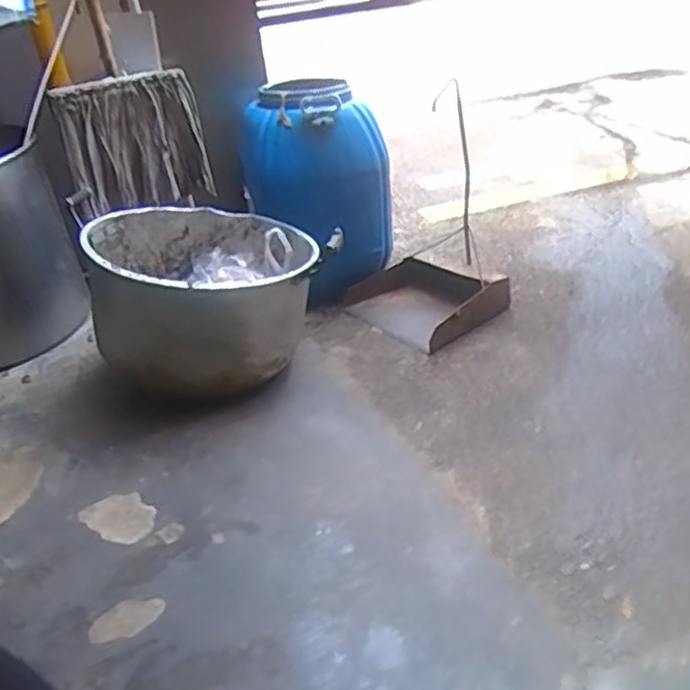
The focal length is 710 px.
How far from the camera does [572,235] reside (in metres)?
2.292

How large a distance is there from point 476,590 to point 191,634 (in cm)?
39.9

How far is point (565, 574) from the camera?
3.428ft

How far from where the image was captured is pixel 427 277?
1917 mm

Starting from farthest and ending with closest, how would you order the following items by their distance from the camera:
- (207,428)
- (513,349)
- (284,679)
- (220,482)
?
1. (513,349)
2. (207,428)
3. (220,482)
4. (284,679)

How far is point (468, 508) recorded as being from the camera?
1179mm

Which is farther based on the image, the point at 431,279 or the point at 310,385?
the point at 431,279

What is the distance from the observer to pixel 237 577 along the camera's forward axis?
3.339ft

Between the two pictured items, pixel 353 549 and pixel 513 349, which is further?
pixel 513 349

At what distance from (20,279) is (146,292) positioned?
2.517 feet

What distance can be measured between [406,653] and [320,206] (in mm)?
1256

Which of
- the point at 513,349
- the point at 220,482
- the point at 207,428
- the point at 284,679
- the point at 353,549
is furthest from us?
the point at 513,349

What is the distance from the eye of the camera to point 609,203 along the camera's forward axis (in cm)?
251.1

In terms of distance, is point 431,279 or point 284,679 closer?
point 284,679

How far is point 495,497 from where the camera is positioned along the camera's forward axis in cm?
120.1

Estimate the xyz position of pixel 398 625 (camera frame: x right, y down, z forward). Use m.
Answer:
(0.071, 0.373, 0.939)

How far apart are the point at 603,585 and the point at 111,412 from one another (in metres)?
0.985

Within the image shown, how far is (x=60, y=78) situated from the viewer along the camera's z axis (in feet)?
6.007

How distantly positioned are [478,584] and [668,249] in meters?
1.464

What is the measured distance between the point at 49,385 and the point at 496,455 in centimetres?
100.1

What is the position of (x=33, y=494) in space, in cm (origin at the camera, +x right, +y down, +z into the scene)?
(-56.7, 27.2, 128.6)

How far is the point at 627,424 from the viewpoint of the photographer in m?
1.356

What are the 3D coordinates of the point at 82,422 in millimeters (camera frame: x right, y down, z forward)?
(-542, 160, 1456)
